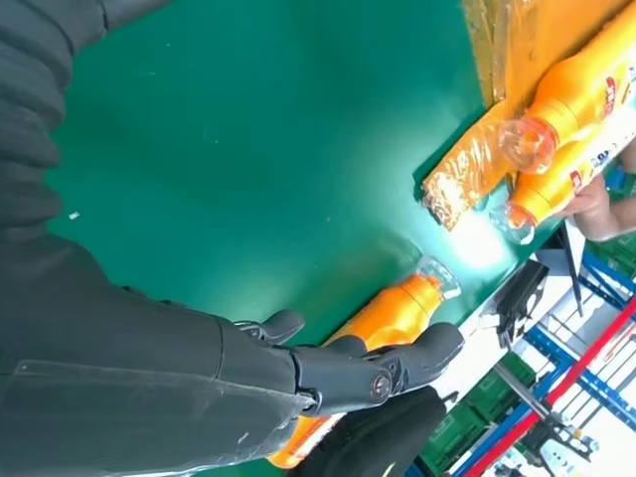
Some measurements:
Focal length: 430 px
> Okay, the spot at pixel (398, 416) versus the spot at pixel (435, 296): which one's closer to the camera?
spot at pixel (435, 296)
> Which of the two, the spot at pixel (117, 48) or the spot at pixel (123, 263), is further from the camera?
spot at pixel (123, 263)
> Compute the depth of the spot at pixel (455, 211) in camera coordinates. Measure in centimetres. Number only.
50.1
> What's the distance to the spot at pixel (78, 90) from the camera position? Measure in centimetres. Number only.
21.3
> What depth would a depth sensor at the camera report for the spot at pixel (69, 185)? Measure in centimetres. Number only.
23.5
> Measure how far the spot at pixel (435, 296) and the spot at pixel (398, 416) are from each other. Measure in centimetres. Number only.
22.4
